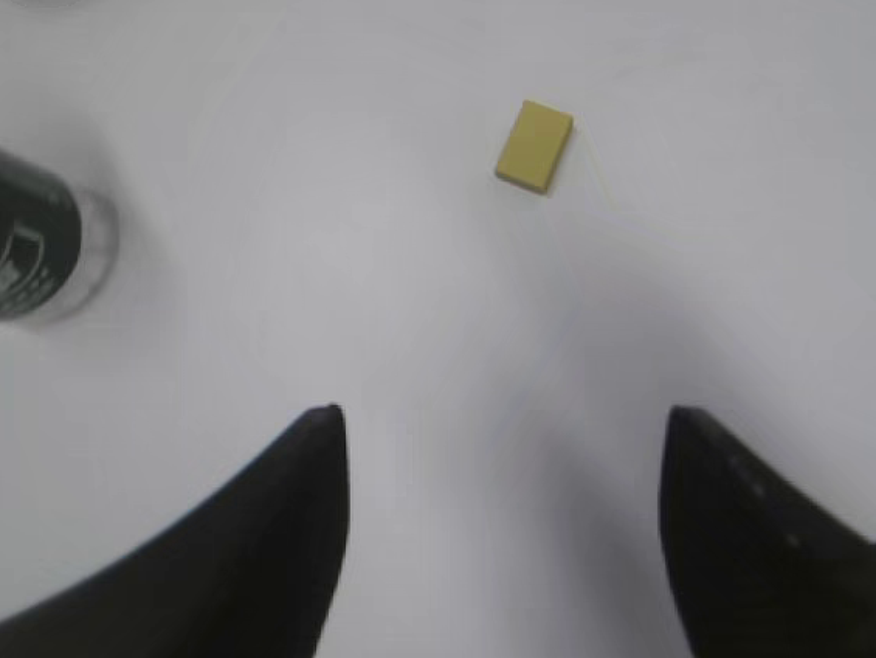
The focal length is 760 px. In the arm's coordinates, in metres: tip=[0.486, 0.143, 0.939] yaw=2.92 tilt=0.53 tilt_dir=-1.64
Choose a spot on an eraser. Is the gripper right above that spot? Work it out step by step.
Eraser: pixel (534, 148)
Where the gripper would land: (532, 424)
Error right in the image ≈ 0.001 m
Error up in the image ≈ 0.104 m
Image right, in the arm's axes = (cos(yaw), sin(yaw)) = (cos(2.92), sin(2.92)) = (-0.976, 0.220)
Image up, in the arm's axes = (-sin(yaw), cos(yaw)) = (-0.220, -0.976)
Move = error right × image right + error up × image up = 0.001 × (-0.976, 0.220) + 0.104 × (-0.220, -0.976) = (-0.024, -0.101) m
New position = tip + move = (0.486, 0.143) + (-0.024, -0.101) = (0.462, 0.042) m
Length of the move = √((-0.024)² + (-0.101)²) = 0.104 m
Lined up (within 0.02 m)? 0.104 ≥ 0.02, so no
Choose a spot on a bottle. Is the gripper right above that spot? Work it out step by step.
Bottle: pixel (28, 233)
Where the gripper would land: (532, 424)
Error right in the image ≈ -0.161 m
Error up in the image ≈ 0.061 m
Image right, in the arm's axes = (cos(yaw), sin(yaw)) = (cos(2.92), sin(2.92)) = (-0.976, 0.220)
Image up, in the arm's axes = (-sin(yaw), cos(yaw)) = (-0.220, -0.976)
Move = error right × image right + error up × image up = -0.161 × (-0.976, 0.220) + 0.061 × (-0.220, -0.976) = (0.144, -0.095) m
New position = tip + move = (0.486, 0.143) + (0.144, -0.095) = (0.630, 0.048) m
Length of the move = √(0.144² + (-0.095)²) = 0.173 m
Lined up (within 0.02 m)? 0.173 ≥ 0.02, so no
